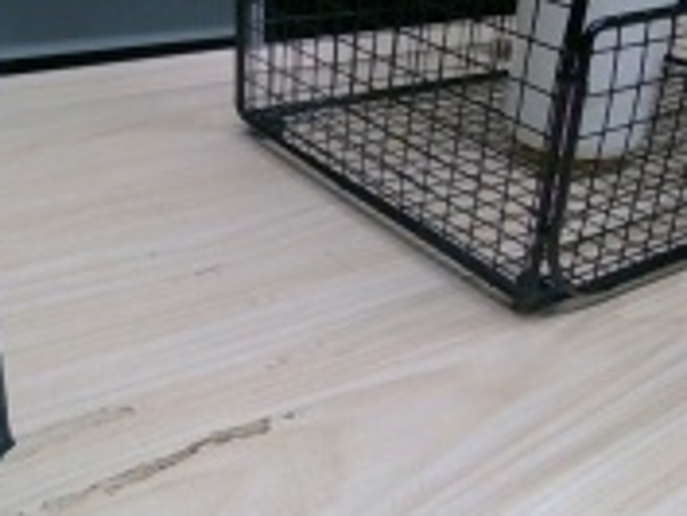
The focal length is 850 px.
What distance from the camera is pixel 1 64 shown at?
1.711 metres

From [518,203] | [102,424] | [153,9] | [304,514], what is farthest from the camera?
[153,9]

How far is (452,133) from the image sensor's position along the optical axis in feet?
1.406

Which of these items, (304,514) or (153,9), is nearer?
(304,514)

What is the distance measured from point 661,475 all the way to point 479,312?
0.084 meters

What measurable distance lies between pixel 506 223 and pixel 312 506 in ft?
0.565

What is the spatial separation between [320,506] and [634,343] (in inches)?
4.90

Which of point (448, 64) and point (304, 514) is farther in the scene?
point (448, 64)

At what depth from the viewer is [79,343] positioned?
25.7 centimetres

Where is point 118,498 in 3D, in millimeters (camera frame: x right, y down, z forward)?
(-54, 57, 203)

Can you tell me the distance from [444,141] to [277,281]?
15.8 cm

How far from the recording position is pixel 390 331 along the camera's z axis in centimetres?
27.2

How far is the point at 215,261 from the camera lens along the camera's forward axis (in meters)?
0.306

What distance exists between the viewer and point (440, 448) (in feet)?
0.738

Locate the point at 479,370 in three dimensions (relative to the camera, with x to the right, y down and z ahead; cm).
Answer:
(4.1, 3.4, 25.6)

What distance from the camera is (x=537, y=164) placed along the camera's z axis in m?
0.399

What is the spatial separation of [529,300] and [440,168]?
123mm

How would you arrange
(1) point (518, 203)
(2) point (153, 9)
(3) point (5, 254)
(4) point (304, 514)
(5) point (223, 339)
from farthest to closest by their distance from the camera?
(2) point (153, 9)
(1) point (518, 203)
(3) point (5, 254)
(5) point (223, 339)
(4) point (304, 514)

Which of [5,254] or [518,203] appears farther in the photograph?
[518,203]

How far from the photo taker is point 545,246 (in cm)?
27.4

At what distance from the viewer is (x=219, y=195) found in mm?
354

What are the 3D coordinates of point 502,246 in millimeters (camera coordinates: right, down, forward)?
(61, -5, 322)

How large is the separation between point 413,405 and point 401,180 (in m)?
0.153
